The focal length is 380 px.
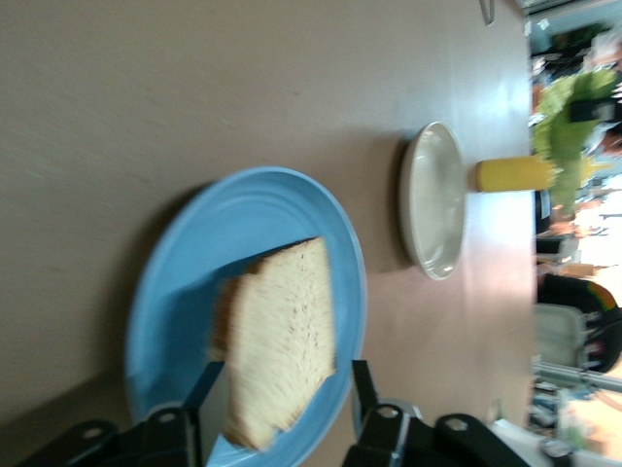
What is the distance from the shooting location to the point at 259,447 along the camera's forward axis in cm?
18.4

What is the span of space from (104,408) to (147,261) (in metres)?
0.073

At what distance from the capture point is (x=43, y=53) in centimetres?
16.0

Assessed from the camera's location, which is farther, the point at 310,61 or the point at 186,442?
the point at 310,61

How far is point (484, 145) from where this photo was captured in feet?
2.512

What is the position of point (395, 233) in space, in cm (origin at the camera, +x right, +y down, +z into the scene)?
(9.3, -0.5, 43.5)

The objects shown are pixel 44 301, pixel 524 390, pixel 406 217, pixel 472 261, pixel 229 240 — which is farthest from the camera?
pixel 524 390

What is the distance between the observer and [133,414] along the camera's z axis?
191mm

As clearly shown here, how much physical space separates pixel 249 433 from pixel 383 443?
105 mm

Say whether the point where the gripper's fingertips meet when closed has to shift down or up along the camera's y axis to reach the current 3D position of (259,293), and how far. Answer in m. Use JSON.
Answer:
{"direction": "up", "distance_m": 0.033}

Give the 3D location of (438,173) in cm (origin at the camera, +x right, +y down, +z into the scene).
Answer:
(17.6, -9.0, 53.0)

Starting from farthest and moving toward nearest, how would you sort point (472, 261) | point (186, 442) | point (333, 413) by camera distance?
1. point (472, 261)
2. point (333, 413)
3. point (186, 442)

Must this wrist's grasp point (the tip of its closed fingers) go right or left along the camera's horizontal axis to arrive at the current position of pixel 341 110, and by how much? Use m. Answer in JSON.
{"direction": "right", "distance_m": 0.035}

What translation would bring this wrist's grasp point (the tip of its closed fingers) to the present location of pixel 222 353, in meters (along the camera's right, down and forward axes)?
(-0.033, -0.007, 0.014)

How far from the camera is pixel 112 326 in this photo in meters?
0.183

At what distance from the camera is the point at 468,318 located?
26.90 inches

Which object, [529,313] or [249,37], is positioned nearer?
[249,37]

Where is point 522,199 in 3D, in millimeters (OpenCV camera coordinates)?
(643, -116, 1155)

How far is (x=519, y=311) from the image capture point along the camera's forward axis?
1.138 meters

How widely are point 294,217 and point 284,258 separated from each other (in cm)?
7.5

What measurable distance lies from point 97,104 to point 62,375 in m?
0.125

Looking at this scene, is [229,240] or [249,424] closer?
[249,424]

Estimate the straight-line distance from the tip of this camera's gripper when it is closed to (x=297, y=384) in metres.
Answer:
0.052

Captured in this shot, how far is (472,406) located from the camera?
710 mm

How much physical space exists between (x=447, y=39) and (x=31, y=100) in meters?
0.592

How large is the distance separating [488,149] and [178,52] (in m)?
0.742

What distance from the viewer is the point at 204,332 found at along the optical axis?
22.0 centimetres
